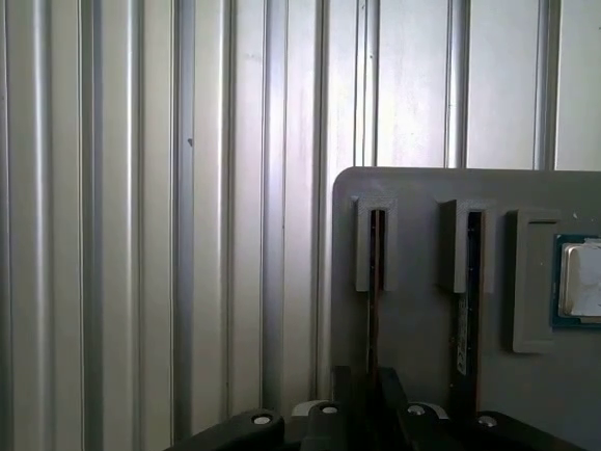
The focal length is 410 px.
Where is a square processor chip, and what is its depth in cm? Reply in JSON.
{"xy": [596, 269], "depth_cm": 15.9}
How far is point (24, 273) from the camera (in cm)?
17.6
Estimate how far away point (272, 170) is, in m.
0.176
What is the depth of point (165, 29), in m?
0.174
